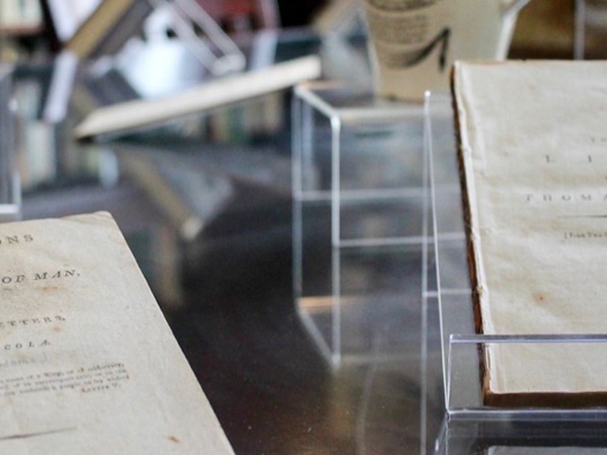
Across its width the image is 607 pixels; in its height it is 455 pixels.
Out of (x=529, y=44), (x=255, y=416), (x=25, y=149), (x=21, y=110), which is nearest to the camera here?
(x=255, y=416)

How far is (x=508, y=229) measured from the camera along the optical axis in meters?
0.63

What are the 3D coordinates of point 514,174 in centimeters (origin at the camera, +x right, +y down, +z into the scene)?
(10, -3, 66)

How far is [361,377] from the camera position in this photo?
2.22 ft

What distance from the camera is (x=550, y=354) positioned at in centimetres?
60

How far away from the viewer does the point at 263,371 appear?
685 mm

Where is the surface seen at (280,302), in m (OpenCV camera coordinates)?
(-0.01, 0.04, 0.81)

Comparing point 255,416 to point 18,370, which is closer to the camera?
point 18,370

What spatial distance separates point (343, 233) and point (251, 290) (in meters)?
0.15

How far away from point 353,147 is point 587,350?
0.68 m

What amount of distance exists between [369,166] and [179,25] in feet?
2.87

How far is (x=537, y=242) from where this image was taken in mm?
630

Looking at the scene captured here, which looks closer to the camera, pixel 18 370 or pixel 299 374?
pixel 18 370

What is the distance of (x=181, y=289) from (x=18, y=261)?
28cm

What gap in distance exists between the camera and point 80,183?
3.80 feet

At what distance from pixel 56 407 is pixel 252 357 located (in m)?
0.22

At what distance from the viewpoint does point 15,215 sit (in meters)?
1.01

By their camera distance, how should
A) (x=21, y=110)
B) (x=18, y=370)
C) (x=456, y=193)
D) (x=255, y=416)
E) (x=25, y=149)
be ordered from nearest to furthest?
(x=18, y=370)
(x=255, y=416)
(x=456, y=193)
(x=25, y=149)
(x=21, y=110)

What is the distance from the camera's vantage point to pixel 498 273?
617 millimetres

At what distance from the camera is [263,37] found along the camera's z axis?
2365 mm

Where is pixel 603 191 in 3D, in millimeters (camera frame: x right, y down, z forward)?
(141, -17, 649)

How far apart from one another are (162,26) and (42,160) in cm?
185

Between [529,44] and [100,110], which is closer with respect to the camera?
[100,110]
